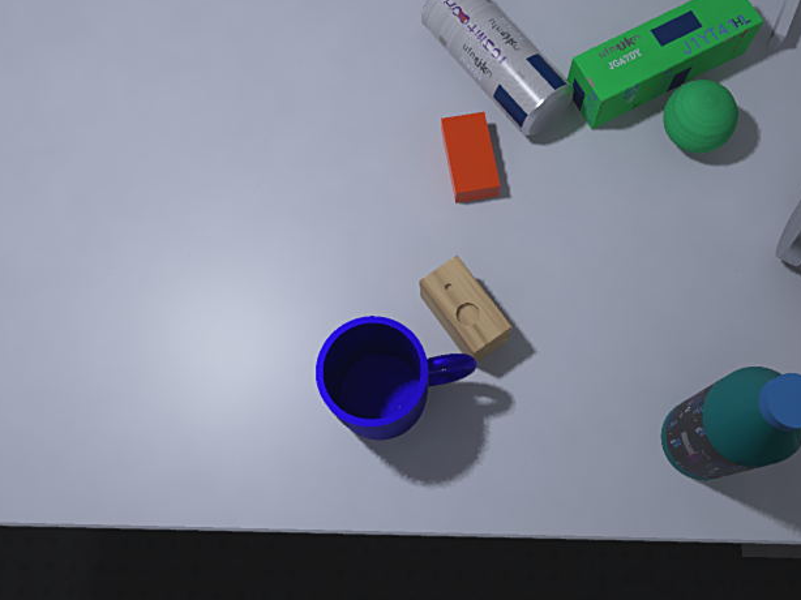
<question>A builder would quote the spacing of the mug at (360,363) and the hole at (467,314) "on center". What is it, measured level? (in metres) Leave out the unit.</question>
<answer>0.081</answer>
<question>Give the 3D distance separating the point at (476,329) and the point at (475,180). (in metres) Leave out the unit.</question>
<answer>0.125</answer>
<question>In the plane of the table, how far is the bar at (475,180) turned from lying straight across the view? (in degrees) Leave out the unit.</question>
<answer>81</answer>
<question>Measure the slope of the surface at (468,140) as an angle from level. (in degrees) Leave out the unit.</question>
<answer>0</answer>
